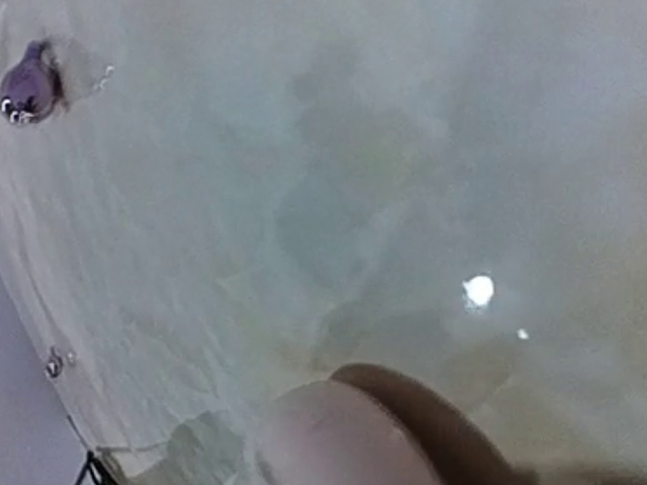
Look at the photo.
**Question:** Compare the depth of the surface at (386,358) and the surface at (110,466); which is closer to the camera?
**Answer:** The surface at (386,358).

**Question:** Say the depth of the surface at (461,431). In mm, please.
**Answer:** 84 millimetres.

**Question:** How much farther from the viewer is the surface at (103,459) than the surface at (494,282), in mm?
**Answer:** 558 millimetres.

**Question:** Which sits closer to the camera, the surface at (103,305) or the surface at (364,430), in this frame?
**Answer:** The surface at (364,430).

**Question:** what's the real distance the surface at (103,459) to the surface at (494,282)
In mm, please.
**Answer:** 670 millimetres.

